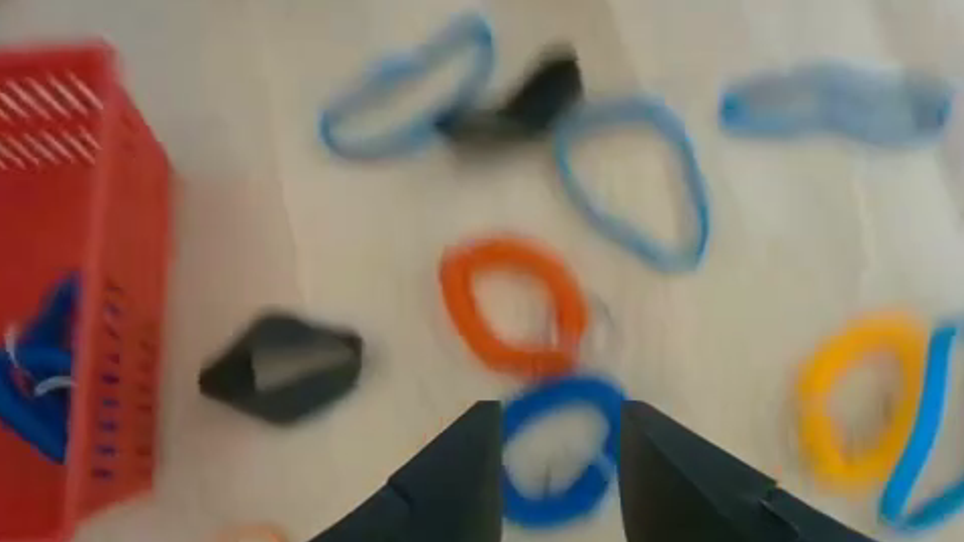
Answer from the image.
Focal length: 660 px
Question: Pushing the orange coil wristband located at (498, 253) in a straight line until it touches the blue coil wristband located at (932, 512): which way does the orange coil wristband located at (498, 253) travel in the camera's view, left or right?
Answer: Right.

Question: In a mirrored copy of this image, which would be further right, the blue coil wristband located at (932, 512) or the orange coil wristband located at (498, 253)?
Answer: The orange coil wristband.

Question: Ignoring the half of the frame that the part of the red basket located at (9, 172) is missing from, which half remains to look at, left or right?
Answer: Left.

